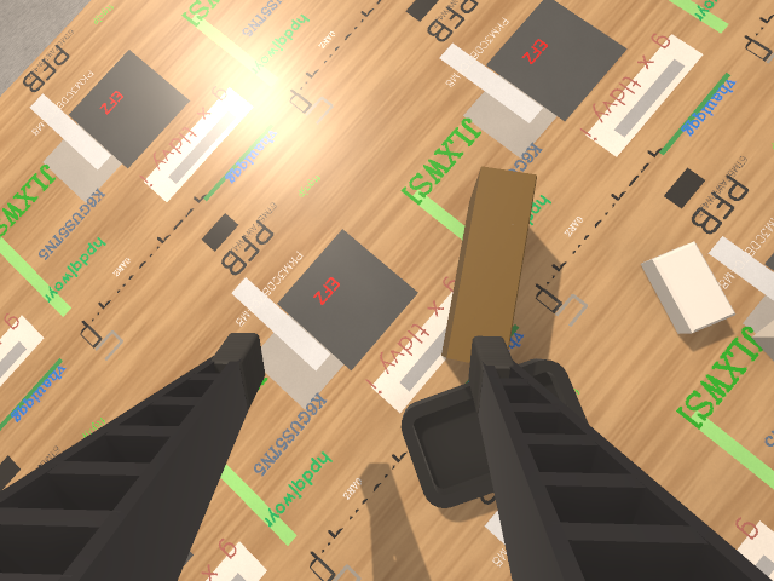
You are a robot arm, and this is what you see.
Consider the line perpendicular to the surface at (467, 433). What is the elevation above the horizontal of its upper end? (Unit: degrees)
90
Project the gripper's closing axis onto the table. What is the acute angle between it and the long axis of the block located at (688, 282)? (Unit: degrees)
66
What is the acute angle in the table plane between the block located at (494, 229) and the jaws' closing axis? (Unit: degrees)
80
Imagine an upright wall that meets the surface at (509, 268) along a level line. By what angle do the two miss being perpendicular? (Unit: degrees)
0
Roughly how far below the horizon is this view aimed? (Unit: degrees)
81
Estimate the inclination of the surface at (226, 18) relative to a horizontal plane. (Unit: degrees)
0
